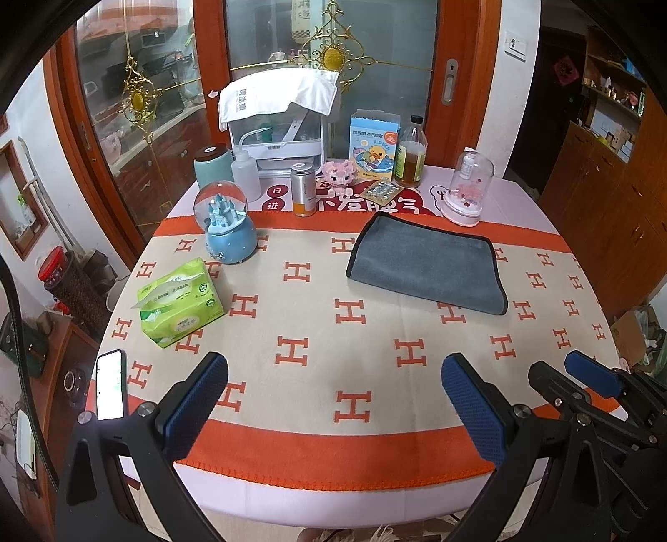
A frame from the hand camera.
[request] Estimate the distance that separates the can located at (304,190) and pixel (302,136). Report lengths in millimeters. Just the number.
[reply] 195
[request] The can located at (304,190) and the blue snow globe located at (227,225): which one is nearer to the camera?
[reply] blue snow globe
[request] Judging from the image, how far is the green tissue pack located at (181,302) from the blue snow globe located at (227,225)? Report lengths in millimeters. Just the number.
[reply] 159
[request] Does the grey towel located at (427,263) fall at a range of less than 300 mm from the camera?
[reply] Nope
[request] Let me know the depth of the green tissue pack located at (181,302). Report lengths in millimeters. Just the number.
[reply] 336
